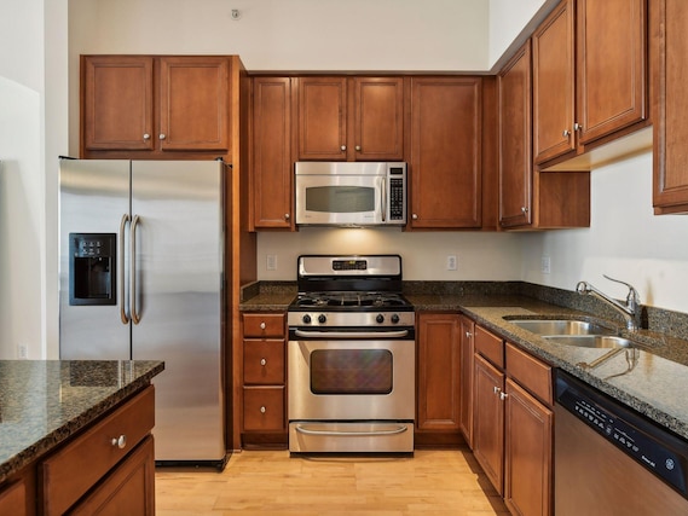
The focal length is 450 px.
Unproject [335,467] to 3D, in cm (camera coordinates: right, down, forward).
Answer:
(-5, 123, 264)

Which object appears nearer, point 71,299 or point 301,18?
point 71,299

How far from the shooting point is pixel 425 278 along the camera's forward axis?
336 cm

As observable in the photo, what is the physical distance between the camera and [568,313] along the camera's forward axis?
7.80 feet

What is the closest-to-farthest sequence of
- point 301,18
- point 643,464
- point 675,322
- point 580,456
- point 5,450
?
point 5,450 → point 643,464 → point 580,456 → point 675,322 → point 301,18

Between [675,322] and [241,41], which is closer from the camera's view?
[675,322]

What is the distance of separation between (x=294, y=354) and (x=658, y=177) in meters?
2.04

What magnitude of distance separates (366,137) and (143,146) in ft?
4.72

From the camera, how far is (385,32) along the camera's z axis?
307 centimetres

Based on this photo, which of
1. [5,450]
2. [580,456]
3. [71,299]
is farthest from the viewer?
[71,299]

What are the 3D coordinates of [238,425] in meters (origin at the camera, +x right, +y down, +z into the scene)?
(-0.65, 1.05, 2.80)

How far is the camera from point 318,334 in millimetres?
2718

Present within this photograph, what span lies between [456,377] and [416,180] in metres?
1.31

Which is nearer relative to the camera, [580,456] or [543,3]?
[580,456]

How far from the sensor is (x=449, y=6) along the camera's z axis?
307cm

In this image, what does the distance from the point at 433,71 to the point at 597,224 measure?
1.46 metres

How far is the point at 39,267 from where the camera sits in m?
3.12

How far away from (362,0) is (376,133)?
941mm

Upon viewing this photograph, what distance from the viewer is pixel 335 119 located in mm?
3018

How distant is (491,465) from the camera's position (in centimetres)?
223

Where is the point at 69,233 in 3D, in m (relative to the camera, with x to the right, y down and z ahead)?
(-1.57, -0.14, 2.58)

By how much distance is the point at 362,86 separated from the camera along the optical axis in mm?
3029

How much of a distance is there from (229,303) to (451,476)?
163 centimetres
